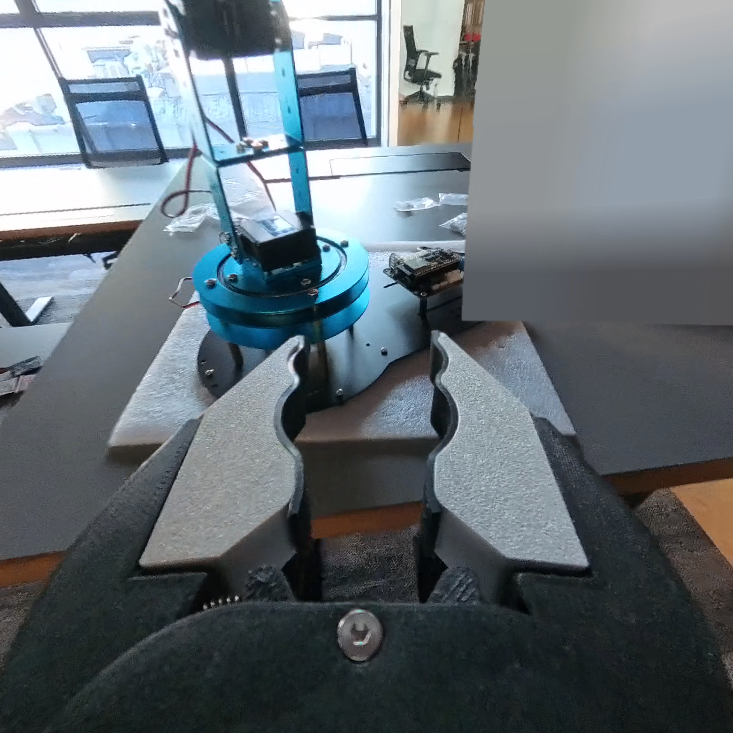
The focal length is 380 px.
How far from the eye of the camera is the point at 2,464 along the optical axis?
247 millimetres

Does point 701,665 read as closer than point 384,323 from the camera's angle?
Yes

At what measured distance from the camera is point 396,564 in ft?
3.832

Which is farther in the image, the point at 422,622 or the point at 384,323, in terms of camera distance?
the point at 384,323

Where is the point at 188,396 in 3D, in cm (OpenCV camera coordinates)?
(-13.1, 2.3, 28.0)

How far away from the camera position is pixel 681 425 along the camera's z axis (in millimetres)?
256

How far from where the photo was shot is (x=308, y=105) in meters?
2.224

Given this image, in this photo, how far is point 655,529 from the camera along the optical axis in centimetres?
121.8

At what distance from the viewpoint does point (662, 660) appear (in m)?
0.050

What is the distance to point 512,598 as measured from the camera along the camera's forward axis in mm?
61

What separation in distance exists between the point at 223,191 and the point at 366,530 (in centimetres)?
21.6

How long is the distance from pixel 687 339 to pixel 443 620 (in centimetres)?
38.3

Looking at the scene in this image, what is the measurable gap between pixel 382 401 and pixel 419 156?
0.624m

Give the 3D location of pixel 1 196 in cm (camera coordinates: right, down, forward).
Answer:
(-160.4, -74.5, 169.5)

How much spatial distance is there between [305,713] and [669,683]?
4.6 centimetres

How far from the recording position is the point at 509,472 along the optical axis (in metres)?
0.077

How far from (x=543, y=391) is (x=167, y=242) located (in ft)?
1.513

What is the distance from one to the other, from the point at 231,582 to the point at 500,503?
0.050 meters

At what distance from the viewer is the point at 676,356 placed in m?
0.307

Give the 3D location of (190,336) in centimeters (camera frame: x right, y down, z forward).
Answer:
(-15.4, -2.6, 33.3)
